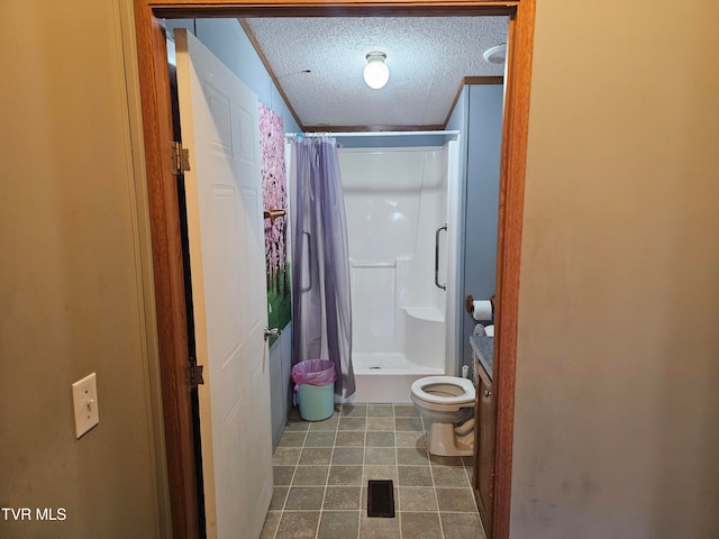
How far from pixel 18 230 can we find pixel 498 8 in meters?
1.19

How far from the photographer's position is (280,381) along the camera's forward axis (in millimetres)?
2838

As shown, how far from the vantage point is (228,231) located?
155 cm

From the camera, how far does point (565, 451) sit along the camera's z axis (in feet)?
3.94

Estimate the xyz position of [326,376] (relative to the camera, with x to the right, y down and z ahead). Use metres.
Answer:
(-0.25, 0.80, 3.10)

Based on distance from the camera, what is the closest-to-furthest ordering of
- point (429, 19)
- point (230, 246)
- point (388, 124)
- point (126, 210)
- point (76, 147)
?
1. point (76, 147)
2. point (126, 210)
3. point (230, 246)
4. point (429, 19)
5. point (388, 124)

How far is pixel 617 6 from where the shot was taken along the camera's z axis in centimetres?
104

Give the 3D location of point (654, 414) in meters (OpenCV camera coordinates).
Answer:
(0.83, 0.41, 1.17)

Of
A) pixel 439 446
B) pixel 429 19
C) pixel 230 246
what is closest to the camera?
pixel 230 246

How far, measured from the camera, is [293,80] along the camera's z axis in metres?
2.76

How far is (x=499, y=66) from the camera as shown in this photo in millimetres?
2584

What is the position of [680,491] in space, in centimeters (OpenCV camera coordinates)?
(92, 64, 119)

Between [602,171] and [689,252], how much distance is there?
32 cm

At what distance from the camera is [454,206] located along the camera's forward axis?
10.3ft

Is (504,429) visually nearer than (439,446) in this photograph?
Yes

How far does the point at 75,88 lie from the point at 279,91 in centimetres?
218

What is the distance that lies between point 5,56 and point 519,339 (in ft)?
4.19

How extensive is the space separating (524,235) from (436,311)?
2.93m

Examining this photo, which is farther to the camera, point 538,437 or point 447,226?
point 447,226

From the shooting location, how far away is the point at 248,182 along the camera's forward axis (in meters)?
1.81

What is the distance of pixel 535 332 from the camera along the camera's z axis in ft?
3.80

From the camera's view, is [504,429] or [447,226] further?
[447,226]

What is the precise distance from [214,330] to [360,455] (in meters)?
1.68
